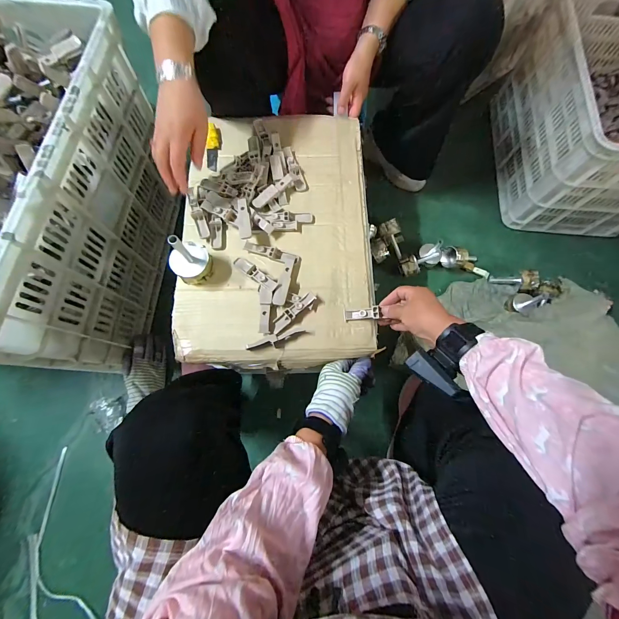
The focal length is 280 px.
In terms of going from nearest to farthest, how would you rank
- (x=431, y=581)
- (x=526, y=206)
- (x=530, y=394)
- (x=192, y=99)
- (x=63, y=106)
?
(x=530, y=394) → (x=431, y=581) → (x=192, y=99) → (x=63, y=106) → (x=526, y=206)

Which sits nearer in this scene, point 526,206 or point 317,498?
point 317,498

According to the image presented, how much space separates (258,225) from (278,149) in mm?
176

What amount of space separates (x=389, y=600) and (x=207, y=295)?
0.46 metres

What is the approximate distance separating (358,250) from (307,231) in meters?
0.10

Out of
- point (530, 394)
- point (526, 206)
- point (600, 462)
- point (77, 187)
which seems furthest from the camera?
point (526, 206)

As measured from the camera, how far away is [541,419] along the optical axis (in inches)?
10.07

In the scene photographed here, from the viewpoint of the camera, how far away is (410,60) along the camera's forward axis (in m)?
0.67

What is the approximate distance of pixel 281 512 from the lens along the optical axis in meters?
0.31

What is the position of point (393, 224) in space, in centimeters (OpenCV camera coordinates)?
(23.1, -23.6, 78.2)

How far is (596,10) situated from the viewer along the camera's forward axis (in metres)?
0.77

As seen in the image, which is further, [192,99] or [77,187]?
[77,187]

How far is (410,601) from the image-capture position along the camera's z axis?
295 mm

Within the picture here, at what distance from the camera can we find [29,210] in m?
0.43

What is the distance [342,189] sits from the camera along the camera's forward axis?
1.819ft

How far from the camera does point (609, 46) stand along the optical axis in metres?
0.81

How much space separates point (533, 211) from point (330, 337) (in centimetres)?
73.8

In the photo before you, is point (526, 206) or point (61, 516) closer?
point (61, 516)

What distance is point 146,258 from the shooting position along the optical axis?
756 mm

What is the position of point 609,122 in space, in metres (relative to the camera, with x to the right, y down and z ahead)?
(0.868, -0.540, 0.820)

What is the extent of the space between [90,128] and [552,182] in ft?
3.30

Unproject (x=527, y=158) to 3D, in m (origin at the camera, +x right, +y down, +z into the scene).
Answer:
(0.604, -0.417, 0.786)

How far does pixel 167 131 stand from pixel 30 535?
85.9 centimetres
